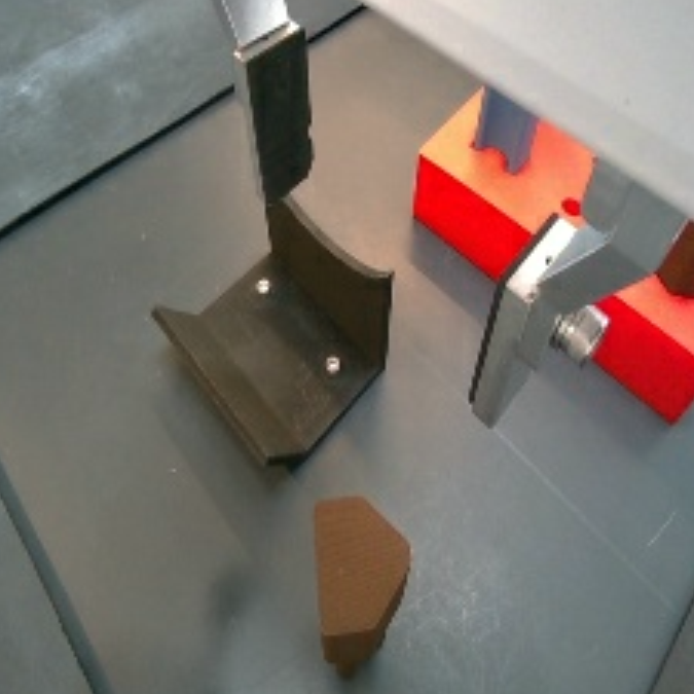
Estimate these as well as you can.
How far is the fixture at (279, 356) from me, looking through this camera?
340mm
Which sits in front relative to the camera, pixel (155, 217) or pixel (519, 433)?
pixel (519, 433)
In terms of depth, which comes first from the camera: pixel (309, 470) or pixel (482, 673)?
pixel (482, 673)
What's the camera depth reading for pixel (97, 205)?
422mm
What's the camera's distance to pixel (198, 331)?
337mm
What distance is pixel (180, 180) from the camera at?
436mm
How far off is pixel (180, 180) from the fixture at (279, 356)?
182mm
